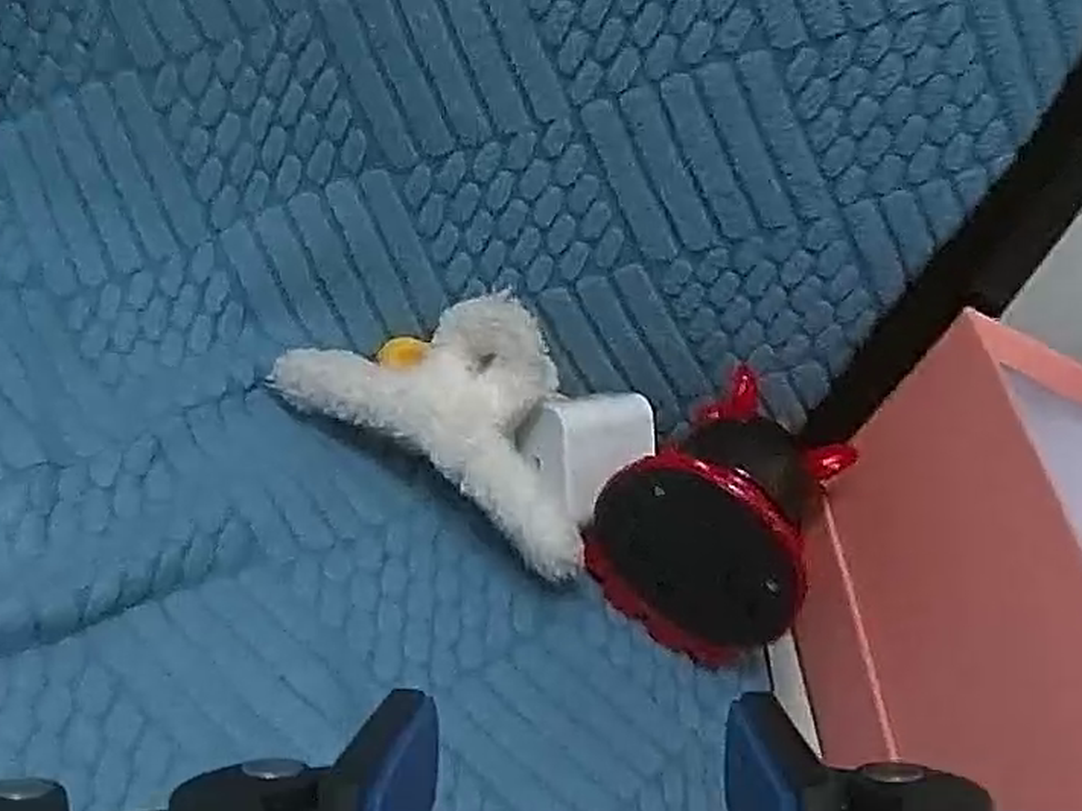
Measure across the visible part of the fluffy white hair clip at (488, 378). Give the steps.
Real span ~ 5.8 cm
Opposite edges: (430, 463), (532, 315)
Span in pixels = sqrt((532 - 430)**2 + (463 - 315)**2) = 180 px
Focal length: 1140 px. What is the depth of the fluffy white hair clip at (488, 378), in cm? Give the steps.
Distance = focal length * real span / span in pixels = 1140 * 5.8 / 180 = 36.7 cm
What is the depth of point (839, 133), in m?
0.370
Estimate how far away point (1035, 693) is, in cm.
31.0
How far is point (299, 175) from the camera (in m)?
0.378
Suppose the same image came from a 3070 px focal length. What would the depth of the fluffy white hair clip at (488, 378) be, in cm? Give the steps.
Distance = focal length * real span / span in pixels = 3070 * 5.8 / 180 = 98.9 cm
